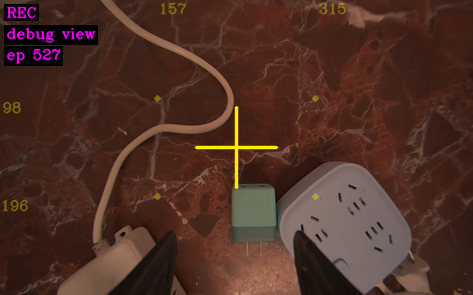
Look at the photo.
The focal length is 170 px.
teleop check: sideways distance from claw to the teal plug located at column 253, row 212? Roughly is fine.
Estimate: 2 centimeters to the right.
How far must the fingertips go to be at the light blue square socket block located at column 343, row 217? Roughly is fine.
About 11 centimeters.
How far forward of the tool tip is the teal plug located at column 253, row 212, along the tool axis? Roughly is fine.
About 5 centimeters, forward only.
